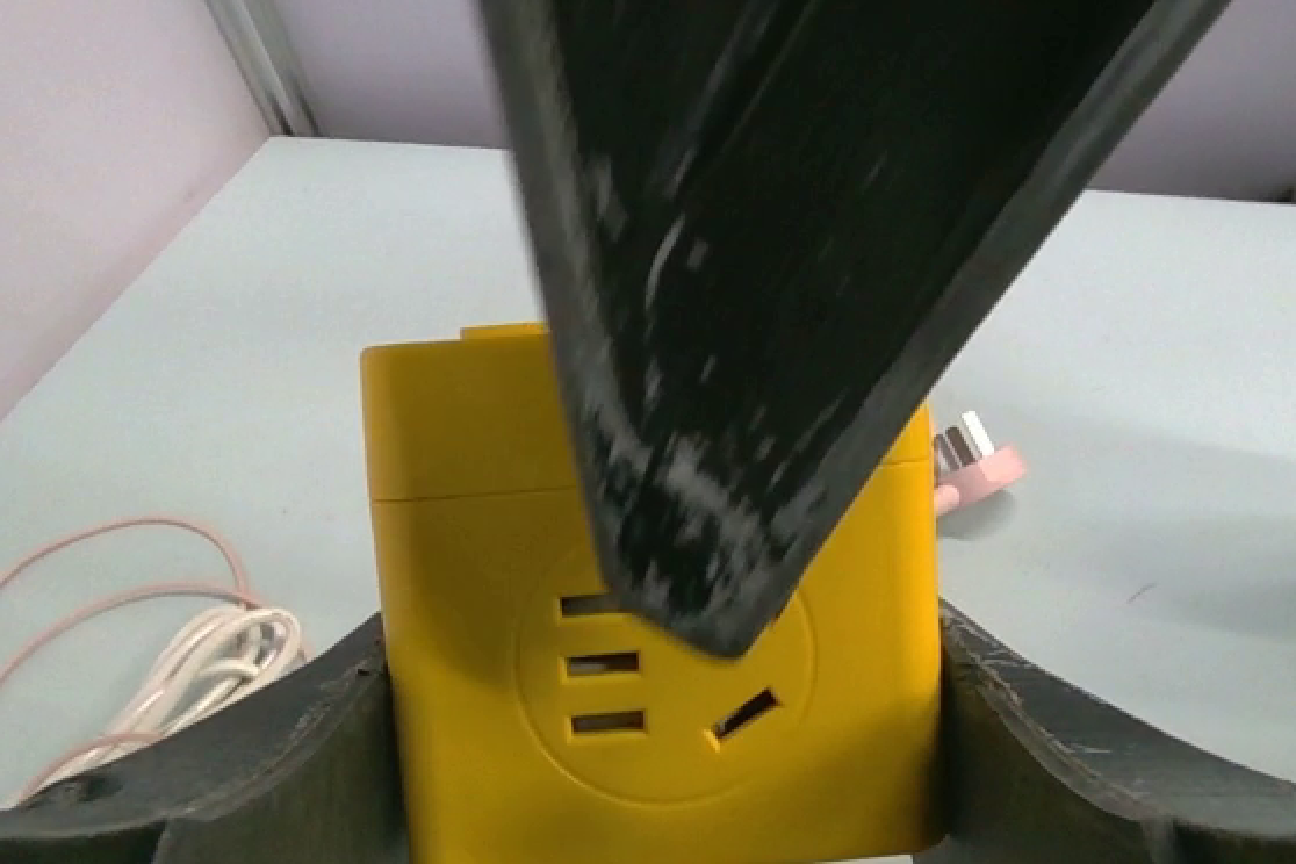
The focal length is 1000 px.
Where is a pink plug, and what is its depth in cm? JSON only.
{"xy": [978, 468], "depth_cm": 43.2}
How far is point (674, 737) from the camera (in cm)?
10.0
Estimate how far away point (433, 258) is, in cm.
62.9
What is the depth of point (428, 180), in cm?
68.9
